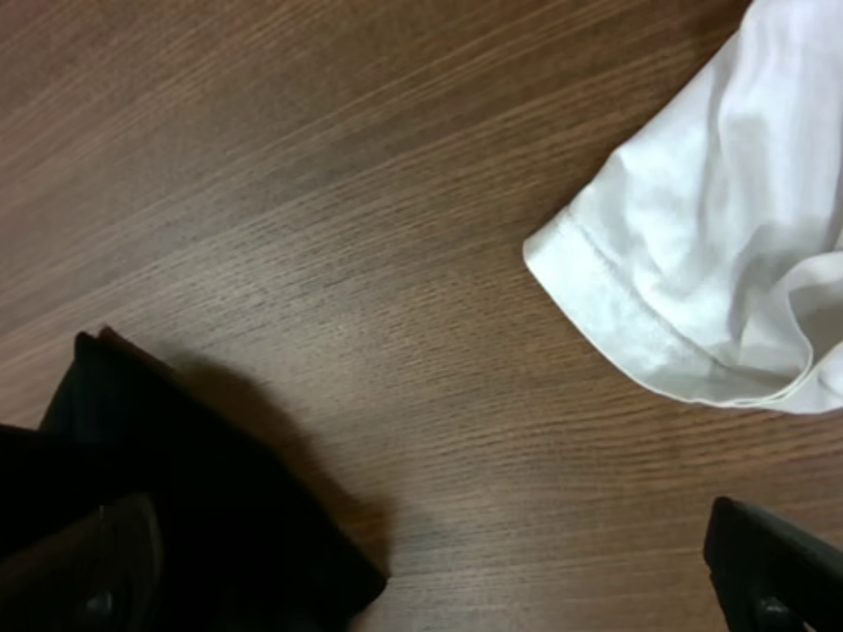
Does the end effector have to travel left to line up with the black cloth at (266, 571)?
yes
In the gripper's own coordinates, how far up or down is the black cloth at (266, 571) from its approach axis (centimetres)? Count down as positive.
+14.3
How much more forward travel do the fingers need to be level with the black cloth at (266, 571) (centimetres)?
11.4
